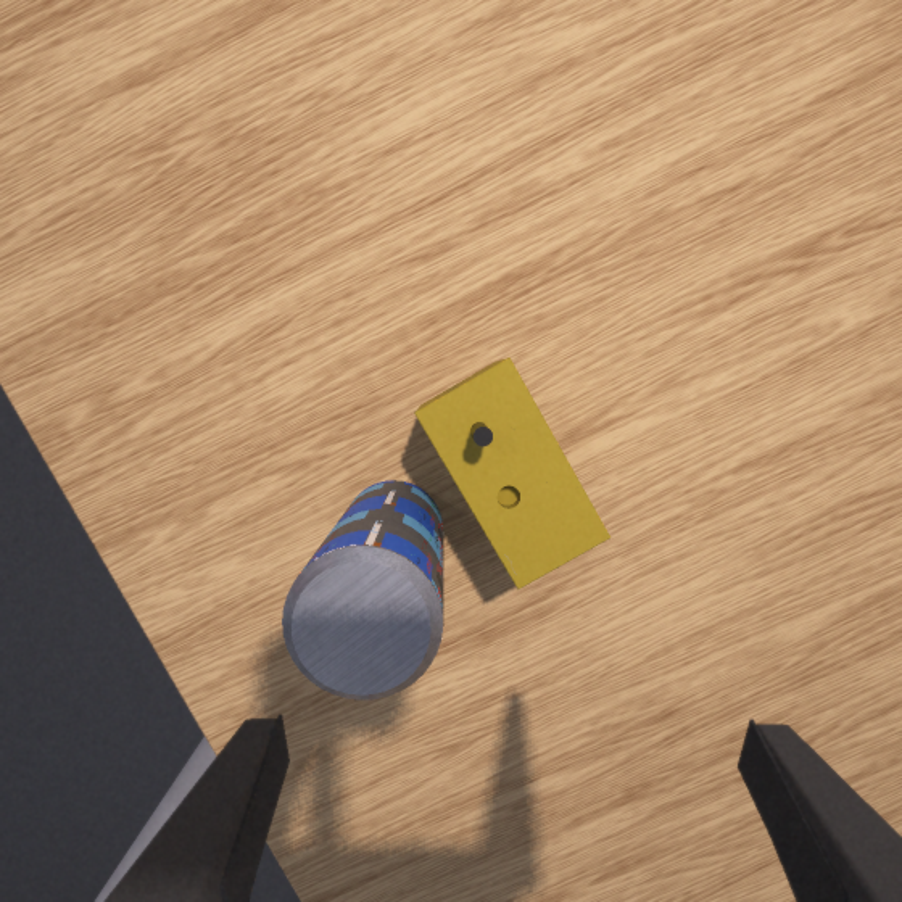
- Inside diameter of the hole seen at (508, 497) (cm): 1.0
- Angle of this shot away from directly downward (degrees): 7
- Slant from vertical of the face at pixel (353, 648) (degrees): 90
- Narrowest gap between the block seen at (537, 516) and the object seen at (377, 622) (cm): 2.0
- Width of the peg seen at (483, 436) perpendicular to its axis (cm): 0.7
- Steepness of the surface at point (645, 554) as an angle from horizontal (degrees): 0
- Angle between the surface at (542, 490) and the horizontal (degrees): 0
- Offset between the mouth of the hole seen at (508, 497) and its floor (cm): 0.7
